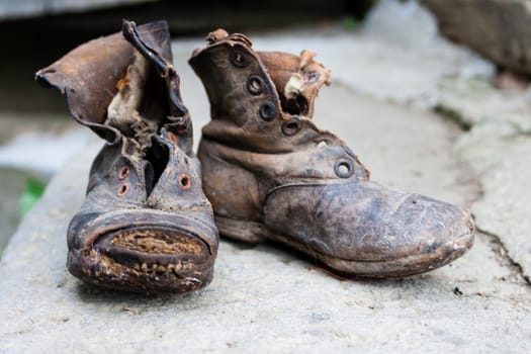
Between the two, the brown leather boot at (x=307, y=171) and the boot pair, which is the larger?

The boot pair

